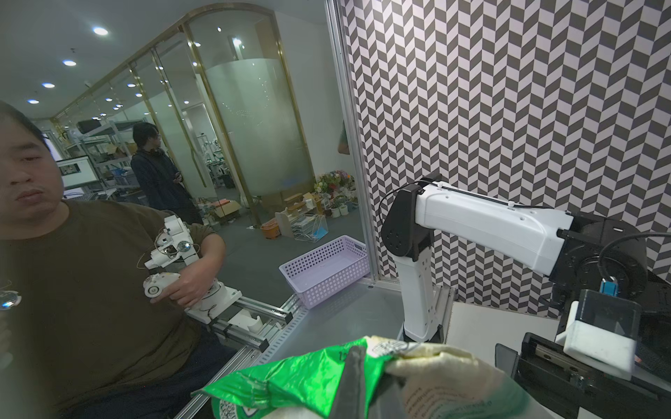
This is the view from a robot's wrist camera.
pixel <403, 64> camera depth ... 0.58 m.
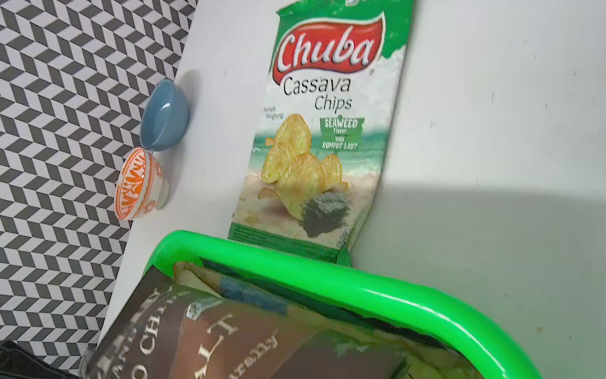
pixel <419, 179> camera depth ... 0.30 m.
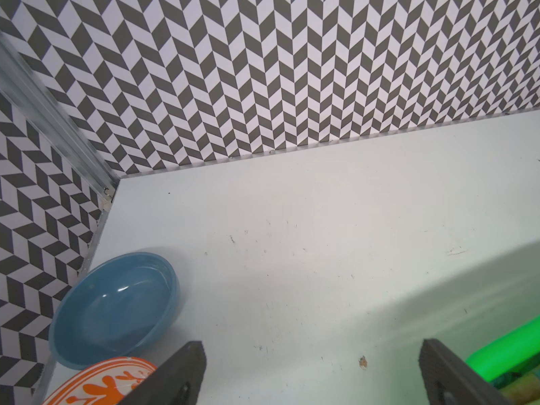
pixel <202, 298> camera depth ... 0.30 m.
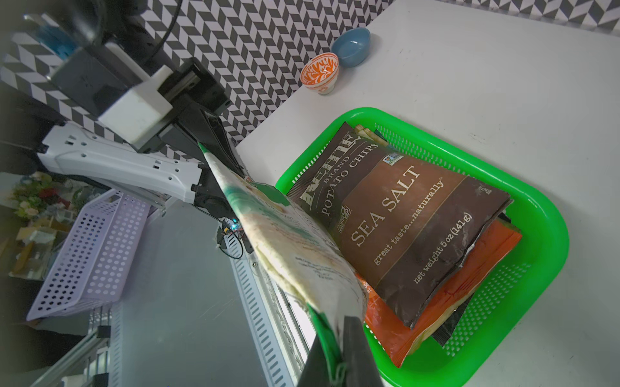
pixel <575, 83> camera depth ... 0.38 m.
